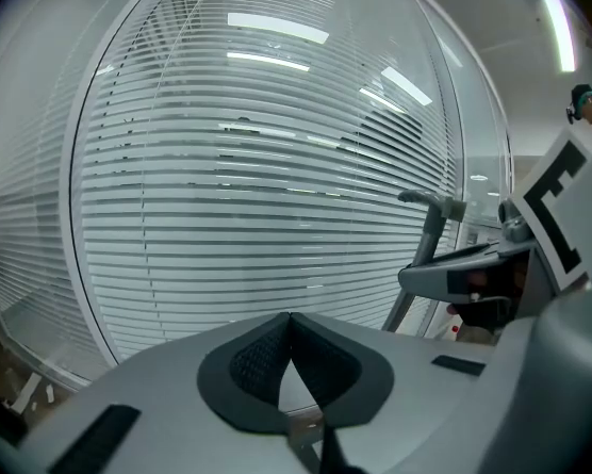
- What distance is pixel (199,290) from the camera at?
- roughly 24.1 centimeters
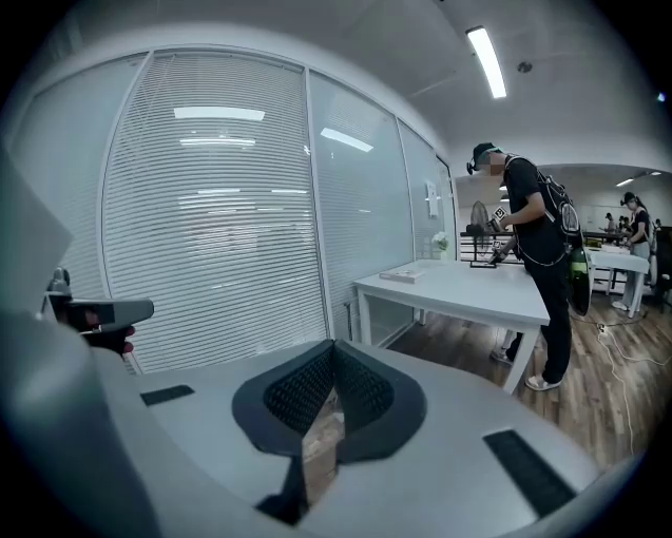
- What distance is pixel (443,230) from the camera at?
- roughly 207.7 centimeters
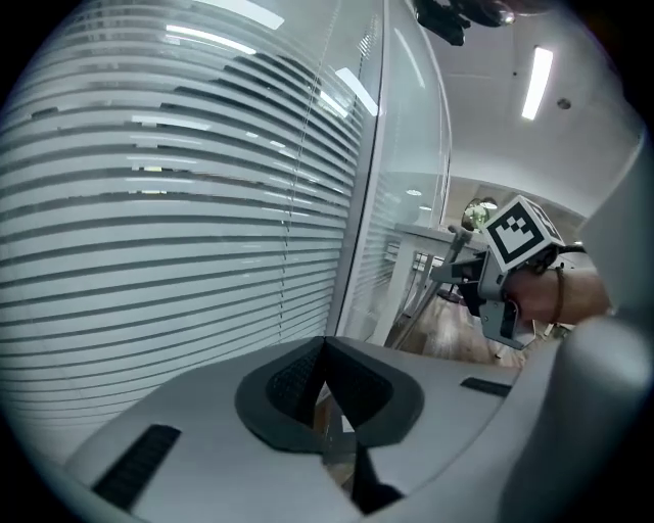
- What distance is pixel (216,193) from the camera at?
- roughly 14.3 centimeters
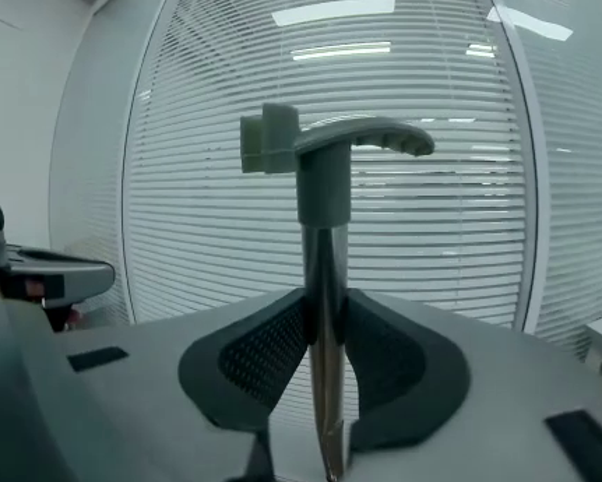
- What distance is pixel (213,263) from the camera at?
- roughly 49.7 centimeters
